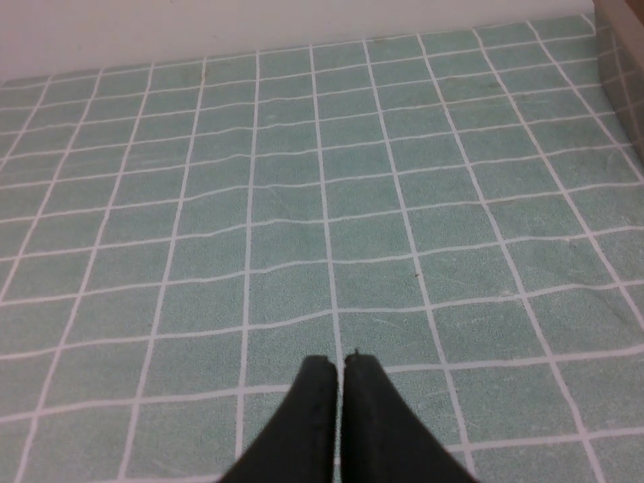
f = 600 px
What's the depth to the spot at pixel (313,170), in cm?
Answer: The camera is 39.8 cm from the spot at pixel (313,170).
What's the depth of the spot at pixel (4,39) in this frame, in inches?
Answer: Roughly 20.6 in.
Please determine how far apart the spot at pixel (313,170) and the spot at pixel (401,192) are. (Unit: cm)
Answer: Around 6.2 cm, point to point.
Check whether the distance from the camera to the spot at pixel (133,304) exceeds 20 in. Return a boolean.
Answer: false
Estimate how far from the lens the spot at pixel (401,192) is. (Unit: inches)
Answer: Maybe 14.7 in.
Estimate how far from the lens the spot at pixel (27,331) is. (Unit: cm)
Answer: Roughly 31.2 cm.
